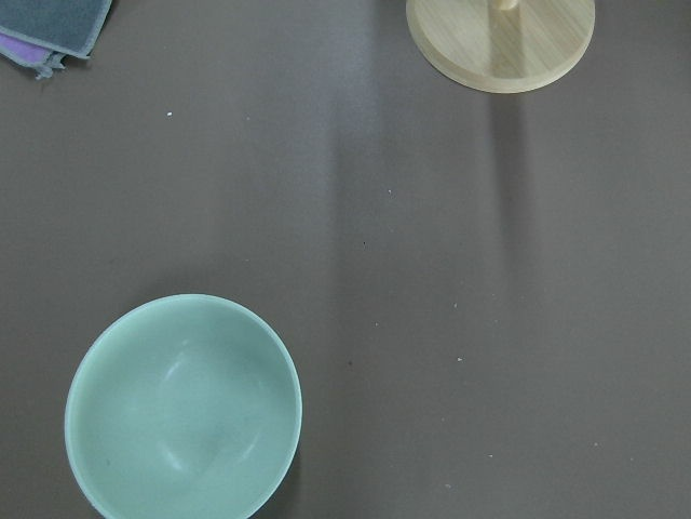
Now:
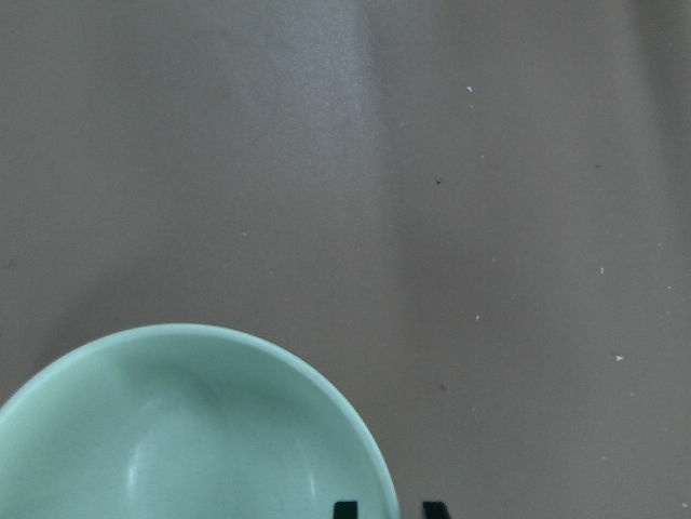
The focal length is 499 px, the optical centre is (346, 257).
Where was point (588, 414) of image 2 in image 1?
[437, 391]
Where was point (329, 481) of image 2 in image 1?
[273, 402]
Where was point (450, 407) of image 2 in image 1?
[354, 375]
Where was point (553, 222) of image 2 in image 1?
[429, 274]
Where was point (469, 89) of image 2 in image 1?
[389, 191]
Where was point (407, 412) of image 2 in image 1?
[327, 375]
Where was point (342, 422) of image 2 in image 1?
[280, 356]
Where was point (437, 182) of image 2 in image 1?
[364, 243]
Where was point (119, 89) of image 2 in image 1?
[189, 170]
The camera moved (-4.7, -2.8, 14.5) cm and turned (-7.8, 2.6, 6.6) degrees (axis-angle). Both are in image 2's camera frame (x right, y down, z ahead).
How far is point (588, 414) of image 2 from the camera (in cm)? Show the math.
Same point in image 1: (437, 391)
Lens distortion: small
Corrected for the turn = (437, 391) rotated by (7.8, -2.6, -6.6) degrees = (422, 310)
Shift in x = 422 - 588 = -166 px
Pixels from centre = 422 - 346 = 76 px
Depth = (focal length × move right - pixels from centre × move ahead) / shift = (499 × (-4.7) - 76 × 14.5) / (-166) = (-2345.3 - 1102) / (-166) = -3447.3 / (-166) = 20.8 cm
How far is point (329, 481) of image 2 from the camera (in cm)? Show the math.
Same point in image 1: (273, 402)
Lens distortion: small
Corrected for the turn = (273, 402) rotated by (7.8, -2.6, -6.6) degrees = (265, 340)
Shift in y = 340 - 481 = -141 px
Pixels from centre = 340 - 257 = 83 px
Depth = (focal length × move down - pixels from centre × move ahead) / shift = (499 × (-2.8) - 83 × 14.5) / (-141) = (-1397.2 - 1203.5) / (-141) = -2600.7 / (-141) = 18.4 cm
